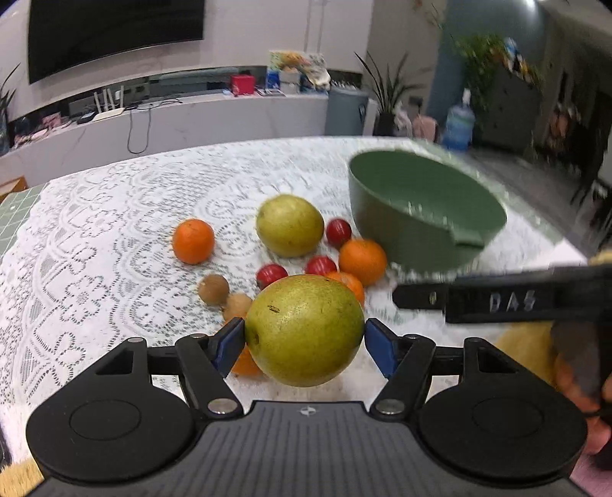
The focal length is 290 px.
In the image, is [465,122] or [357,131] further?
[465,122]

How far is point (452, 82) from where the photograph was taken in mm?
2120

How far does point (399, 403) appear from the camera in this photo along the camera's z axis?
2.41 inches

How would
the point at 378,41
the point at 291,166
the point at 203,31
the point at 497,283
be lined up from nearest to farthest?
1. the point at 497,283
2. the point at 291,166
3. the point at 203,31
4. the point at 378,41

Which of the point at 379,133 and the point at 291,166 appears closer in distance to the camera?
the point at 291,166

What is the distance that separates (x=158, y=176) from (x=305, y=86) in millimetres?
1692

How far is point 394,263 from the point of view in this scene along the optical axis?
29.1 cm

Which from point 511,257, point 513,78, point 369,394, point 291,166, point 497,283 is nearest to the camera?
point 497,283

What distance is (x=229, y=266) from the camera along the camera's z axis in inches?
11.33

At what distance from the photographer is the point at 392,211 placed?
0.245 metres

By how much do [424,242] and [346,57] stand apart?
6.905ft

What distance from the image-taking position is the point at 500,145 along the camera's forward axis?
2.484 metres

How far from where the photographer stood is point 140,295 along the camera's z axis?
244 millimetres

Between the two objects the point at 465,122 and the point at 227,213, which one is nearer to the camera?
the point at 227,213

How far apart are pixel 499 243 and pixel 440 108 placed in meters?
2.563

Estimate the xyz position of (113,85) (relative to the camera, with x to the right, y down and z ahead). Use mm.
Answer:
(-1229, -1075, 1261)

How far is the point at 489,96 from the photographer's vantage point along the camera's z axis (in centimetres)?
204.3

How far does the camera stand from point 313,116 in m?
1.732

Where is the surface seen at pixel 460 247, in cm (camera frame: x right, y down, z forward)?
(13.3, -0.7, 22.3)

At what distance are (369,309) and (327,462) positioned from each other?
22.5 centimetres

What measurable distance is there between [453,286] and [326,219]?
25.7cm

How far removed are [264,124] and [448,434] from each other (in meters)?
1.844

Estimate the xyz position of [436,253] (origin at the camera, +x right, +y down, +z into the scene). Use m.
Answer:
(0.121, -0.002, 0.250)
